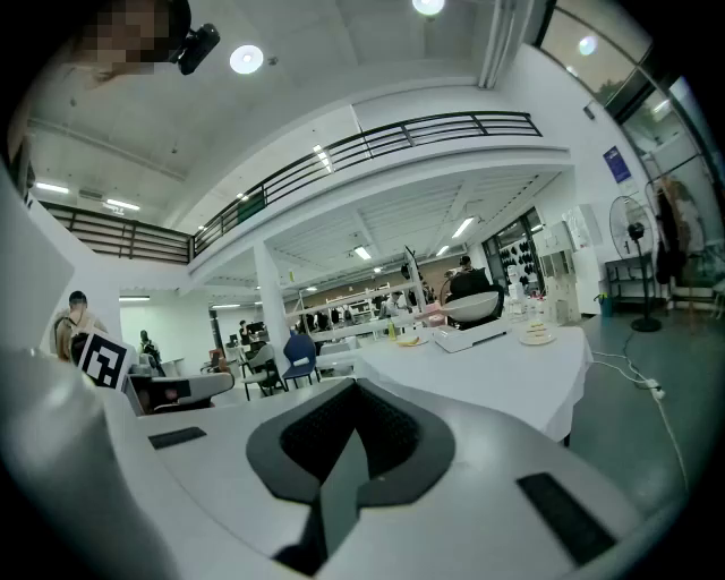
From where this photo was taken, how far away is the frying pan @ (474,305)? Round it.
0.7 m.
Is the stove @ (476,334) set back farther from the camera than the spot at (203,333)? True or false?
False.
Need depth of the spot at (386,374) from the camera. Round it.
0.7 m.
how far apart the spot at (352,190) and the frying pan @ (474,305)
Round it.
2.0 m.
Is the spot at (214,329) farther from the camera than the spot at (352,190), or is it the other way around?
The spot at (214,329).
